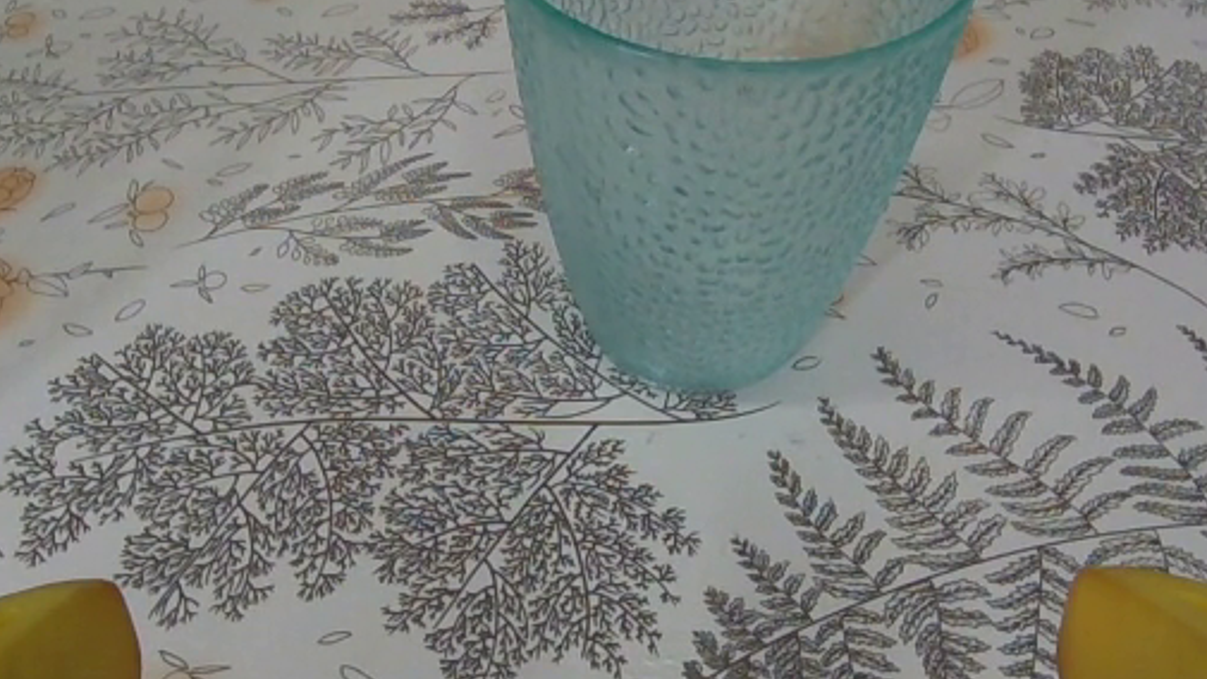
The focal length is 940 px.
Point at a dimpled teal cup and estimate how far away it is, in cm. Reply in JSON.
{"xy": [737, 101], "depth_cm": 12.7}
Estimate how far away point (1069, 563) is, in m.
0.180
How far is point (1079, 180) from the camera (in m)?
0.248
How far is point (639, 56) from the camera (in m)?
0.126
